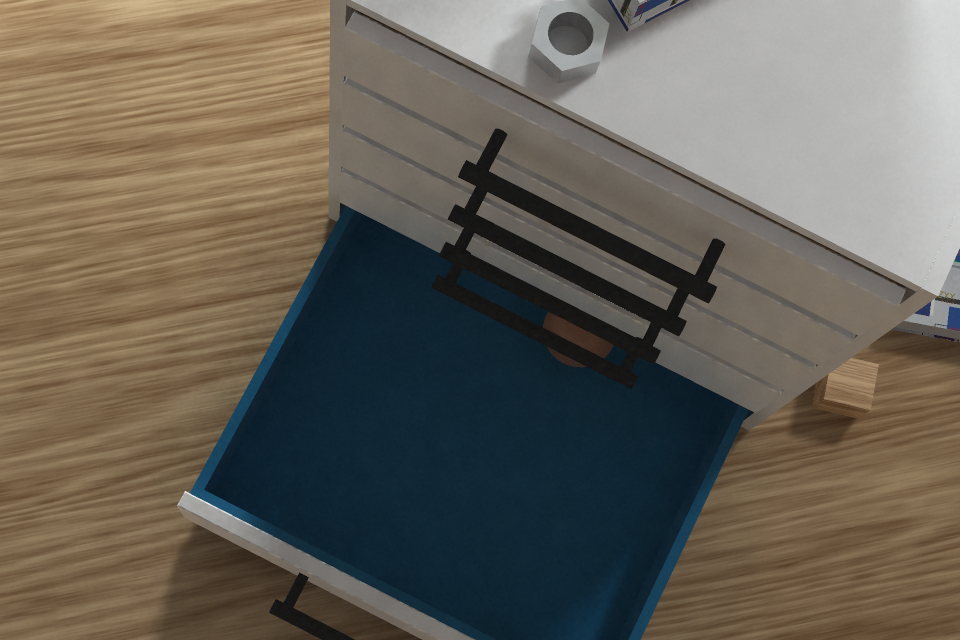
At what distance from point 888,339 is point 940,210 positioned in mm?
476

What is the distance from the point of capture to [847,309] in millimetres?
1065

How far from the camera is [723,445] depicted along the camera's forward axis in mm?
1383

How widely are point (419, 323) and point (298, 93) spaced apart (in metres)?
0.214

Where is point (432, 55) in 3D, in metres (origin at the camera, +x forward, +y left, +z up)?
(1.033, 0.026, 0.147)

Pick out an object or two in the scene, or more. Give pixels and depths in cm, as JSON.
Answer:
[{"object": "nut", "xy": [578, 20], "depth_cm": 101.9}]

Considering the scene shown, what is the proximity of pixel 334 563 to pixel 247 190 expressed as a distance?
318mm

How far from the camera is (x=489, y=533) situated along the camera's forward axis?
1.416 metres

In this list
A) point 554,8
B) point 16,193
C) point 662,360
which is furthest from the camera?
point 16,193

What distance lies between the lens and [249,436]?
141.7 cm

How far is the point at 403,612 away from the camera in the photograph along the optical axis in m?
1.323

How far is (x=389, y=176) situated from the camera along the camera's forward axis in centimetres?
125.1

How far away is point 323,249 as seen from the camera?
139.0 centimetres

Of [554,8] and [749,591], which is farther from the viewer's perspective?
[749,591]

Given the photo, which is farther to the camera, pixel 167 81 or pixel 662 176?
pixel 167 81

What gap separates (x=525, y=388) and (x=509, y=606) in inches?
6.62

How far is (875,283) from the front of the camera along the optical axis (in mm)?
1025

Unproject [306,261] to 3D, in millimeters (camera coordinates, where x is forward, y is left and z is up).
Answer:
(1464, 137, 46)
